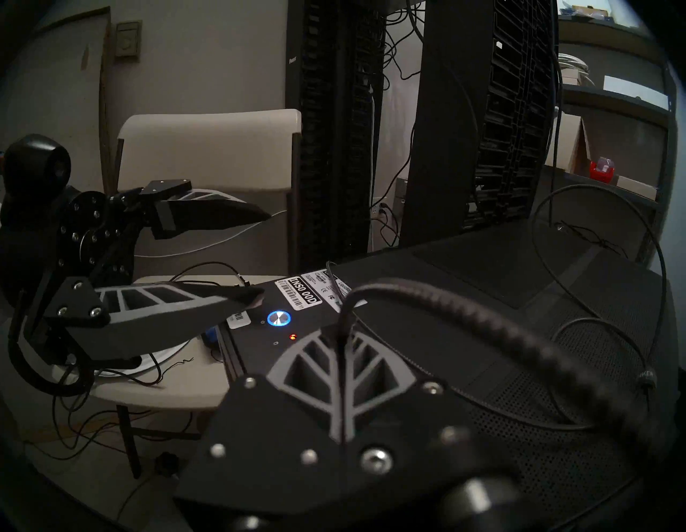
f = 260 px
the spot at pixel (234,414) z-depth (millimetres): 64
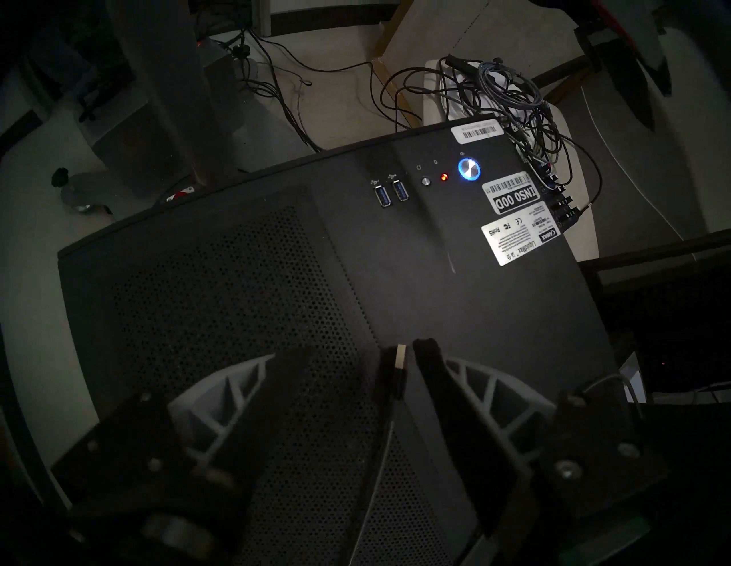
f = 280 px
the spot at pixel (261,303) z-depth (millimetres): 149
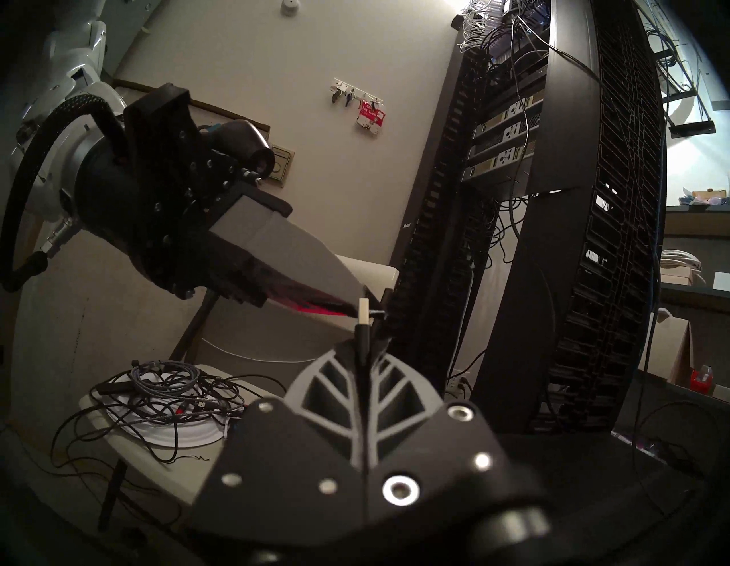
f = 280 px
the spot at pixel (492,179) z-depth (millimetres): 893
